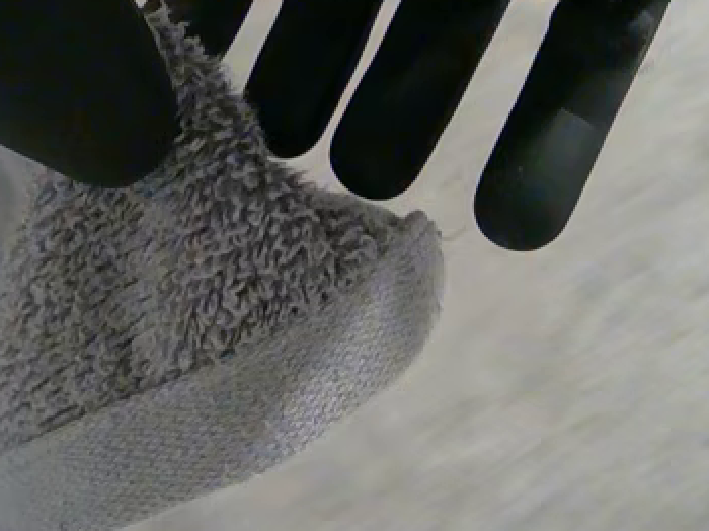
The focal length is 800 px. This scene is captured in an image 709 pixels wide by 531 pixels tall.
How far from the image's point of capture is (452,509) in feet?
1.717

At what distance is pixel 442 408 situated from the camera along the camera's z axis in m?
0.520

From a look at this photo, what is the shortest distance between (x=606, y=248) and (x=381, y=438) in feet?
0.612

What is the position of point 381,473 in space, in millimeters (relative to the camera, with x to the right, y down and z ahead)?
(16, 131, 519)

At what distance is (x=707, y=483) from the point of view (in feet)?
1.755

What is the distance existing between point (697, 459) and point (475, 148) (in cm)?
24.2

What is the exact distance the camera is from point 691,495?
0.535 metres

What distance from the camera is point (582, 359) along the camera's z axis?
525mm

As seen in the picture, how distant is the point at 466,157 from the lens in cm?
51.8

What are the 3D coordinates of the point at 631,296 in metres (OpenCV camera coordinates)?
(0.174, 0.019, 0.525)

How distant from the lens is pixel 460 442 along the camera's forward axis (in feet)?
1.712

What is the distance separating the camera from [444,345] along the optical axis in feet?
1.707

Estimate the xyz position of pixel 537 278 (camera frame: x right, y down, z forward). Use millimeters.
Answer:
(115, 8, 521)

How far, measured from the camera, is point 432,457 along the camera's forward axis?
52.1cm
